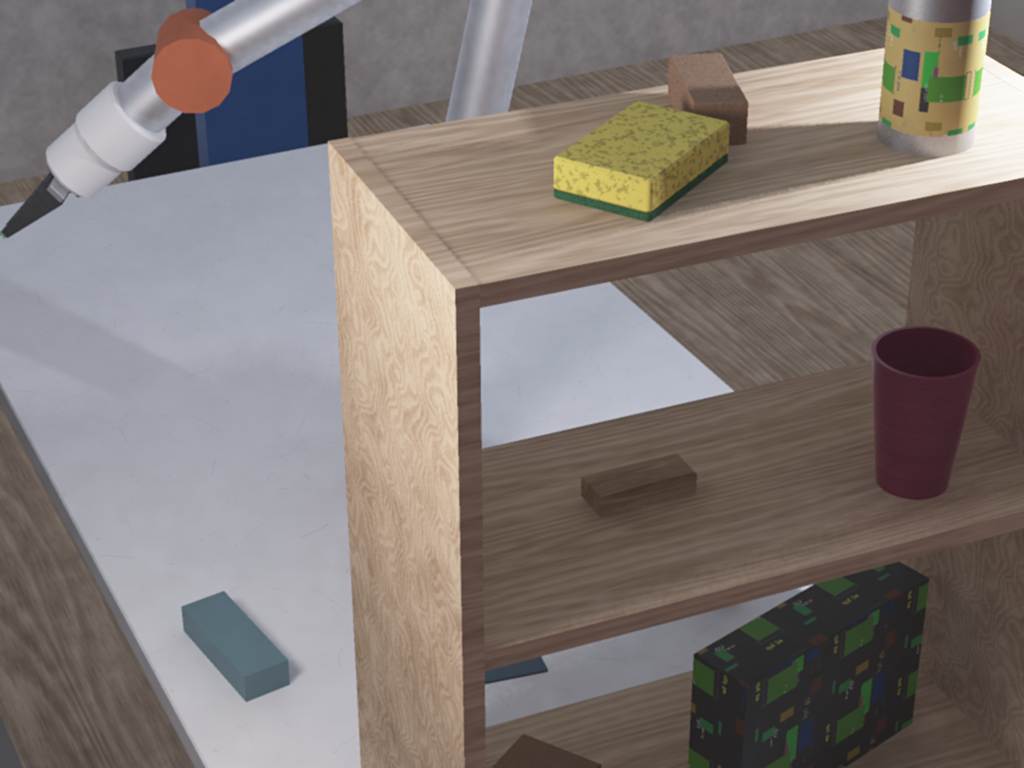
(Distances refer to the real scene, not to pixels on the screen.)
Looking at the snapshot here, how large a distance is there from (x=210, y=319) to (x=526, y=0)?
749mm

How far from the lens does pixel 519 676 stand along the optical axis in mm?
1854

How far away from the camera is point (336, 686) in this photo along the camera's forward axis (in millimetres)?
1845

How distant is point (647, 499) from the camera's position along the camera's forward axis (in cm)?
155.6

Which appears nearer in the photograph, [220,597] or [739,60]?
[220,597]

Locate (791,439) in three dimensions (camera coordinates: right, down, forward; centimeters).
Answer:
(22.1, 4.4, 163.9)

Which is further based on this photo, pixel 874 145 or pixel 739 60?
pixel 739 60

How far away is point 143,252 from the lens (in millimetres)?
2588

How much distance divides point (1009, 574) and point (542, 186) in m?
0.555

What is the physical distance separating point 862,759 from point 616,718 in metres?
0.210

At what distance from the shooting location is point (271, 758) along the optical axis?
5.780ft

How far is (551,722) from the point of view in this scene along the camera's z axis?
1776 millimetres

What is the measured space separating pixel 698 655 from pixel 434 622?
0.261 m

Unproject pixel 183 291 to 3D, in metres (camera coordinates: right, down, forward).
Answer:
(-0.395, -0.111, 2.497)

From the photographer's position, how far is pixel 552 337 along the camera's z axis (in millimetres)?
2395

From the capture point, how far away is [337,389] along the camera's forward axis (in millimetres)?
2295

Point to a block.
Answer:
(235, 646)

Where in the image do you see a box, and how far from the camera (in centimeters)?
(708, 91), 144.2 centimeters

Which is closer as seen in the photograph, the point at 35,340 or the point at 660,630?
the point at 660,630
